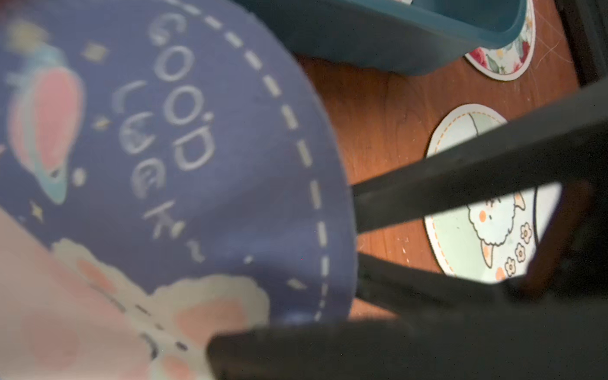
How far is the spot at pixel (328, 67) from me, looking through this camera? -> around 218 mm
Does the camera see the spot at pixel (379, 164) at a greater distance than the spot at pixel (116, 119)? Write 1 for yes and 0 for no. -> 1
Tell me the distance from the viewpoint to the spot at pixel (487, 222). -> around 281 mm
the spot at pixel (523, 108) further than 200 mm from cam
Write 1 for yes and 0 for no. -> 1
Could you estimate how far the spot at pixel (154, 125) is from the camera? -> around 85 mm
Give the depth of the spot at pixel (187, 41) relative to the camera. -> around 84 mm
